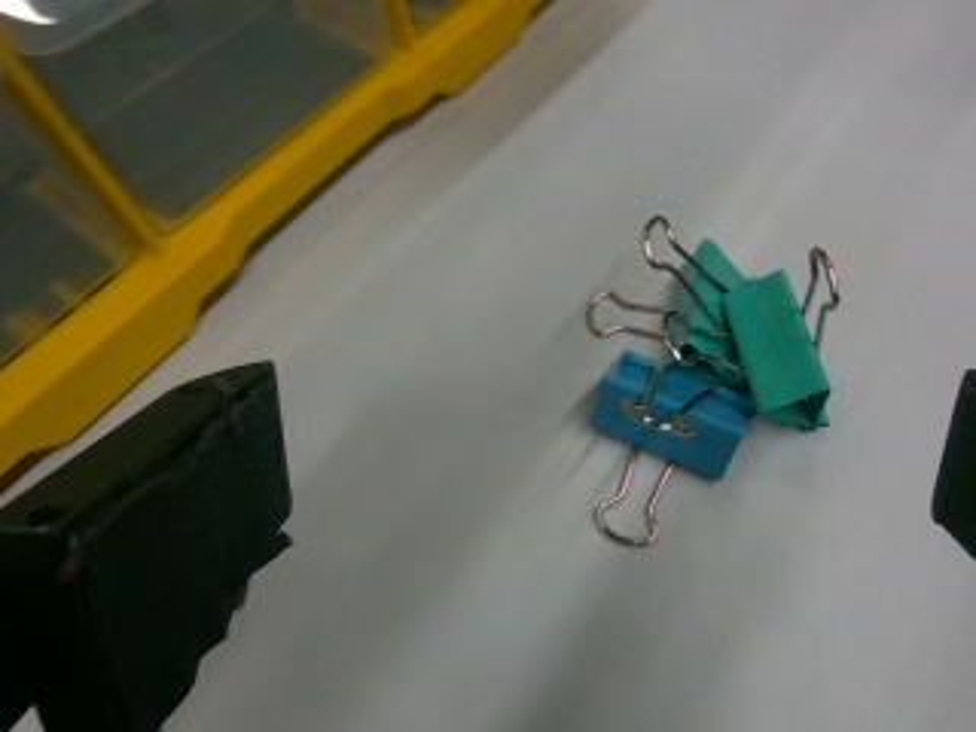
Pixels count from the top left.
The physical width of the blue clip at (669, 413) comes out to 2.5 cm.
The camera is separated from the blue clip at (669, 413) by 18.9 cm.
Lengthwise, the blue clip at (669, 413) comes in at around 4.1 cm.
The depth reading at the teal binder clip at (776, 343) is 19.0 cm.
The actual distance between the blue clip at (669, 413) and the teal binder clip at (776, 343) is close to 3.7 cm.
